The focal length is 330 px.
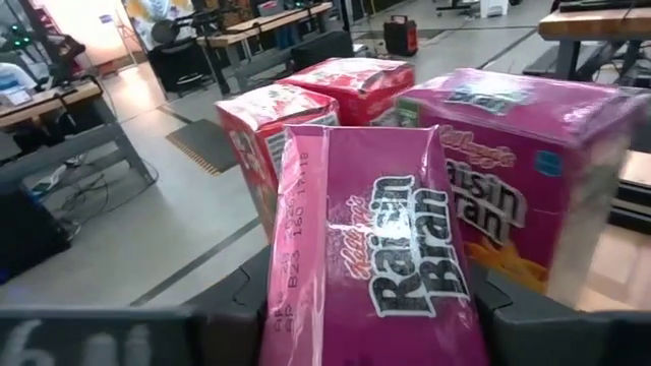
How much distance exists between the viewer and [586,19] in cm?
114.4

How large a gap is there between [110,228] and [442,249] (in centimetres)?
262.2

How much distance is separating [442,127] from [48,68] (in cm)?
306.0

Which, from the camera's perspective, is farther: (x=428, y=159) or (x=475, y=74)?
(x=475, y=74)

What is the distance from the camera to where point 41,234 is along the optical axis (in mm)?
2016

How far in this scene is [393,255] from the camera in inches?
2.52

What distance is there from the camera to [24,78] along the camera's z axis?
7.394 feet

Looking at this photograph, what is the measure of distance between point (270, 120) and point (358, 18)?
5.027m

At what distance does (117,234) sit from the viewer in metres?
2.131

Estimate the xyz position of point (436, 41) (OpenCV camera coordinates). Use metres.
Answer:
(1.347, -1.784, 4.042)

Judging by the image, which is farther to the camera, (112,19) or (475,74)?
(112,19)

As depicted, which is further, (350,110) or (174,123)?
(174,123)

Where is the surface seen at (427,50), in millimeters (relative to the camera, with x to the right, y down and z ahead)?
(1174, -1590, 3850)

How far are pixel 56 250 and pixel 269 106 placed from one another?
2.611 m

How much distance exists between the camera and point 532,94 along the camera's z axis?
0.110 meters

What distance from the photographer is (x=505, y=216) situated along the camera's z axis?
0.380ft

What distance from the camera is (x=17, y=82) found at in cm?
224.1

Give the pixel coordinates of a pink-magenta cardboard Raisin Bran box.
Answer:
[371,264]
